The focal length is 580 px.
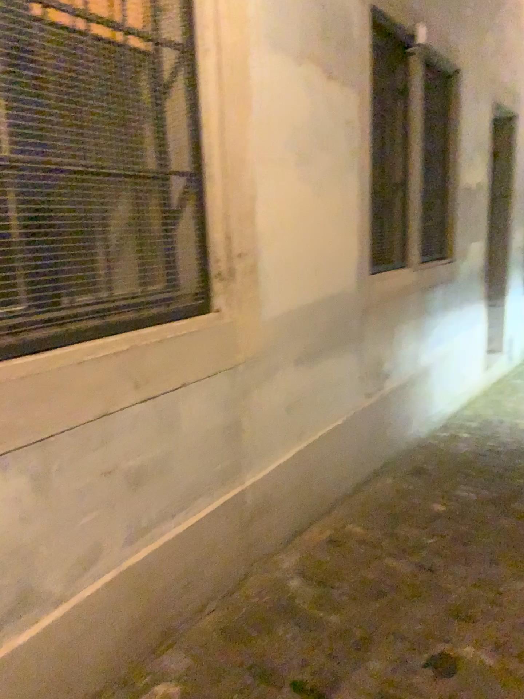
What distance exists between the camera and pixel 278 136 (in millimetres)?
2176

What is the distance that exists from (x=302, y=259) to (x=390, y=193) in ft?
4.38

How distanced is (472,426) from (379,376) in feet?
4.44

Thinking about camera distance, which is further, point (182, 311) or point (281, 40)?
point (281, 40)

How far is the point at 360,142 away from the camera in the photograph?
285cm

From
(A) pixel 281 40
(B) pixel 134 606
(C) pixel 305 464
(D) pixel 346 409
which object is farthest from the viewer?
(D) pixel 346 409

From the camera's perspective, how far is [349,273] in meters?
2.86

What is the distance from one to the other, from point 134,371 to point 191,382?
26 cm

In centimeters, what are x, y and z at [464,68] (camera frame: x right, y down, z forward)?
(150, -203, 432)

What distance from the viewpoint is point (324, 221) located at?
2.57 meters

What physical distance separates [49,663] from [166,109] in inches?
61.4

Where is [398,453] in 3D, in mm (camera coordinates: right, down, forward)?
(849, 687, 3598)

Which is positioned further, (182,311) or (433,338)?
(433,338)

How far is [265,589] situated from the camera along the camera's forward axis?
2078mm

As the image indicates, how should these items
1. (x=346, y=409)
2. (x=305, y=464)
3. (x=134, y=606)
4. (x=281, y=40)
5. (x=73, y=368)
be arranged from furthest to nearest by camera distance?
(x=346, y=409) → (x=305, y=464) → (x=281, y=40) → (x=134, y=606) → (x=73, y=368)

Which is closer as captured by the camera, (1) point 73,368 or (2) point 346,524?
(1) point 73,368

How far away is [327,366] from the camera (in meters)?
2.69

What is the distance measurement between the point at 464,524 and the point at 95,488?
71.7 inches

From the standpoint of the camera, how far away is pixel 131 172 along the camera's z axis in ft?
5.44

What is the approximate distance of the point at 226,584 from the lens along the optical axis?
2.06 meters

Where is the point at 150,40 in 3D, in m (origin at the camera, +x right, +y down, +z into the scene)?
(-0.33, -0.89, 1.74)

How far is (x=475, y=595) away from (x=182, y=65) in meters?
2.04

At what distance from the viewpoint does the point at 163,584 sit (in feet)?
5.74
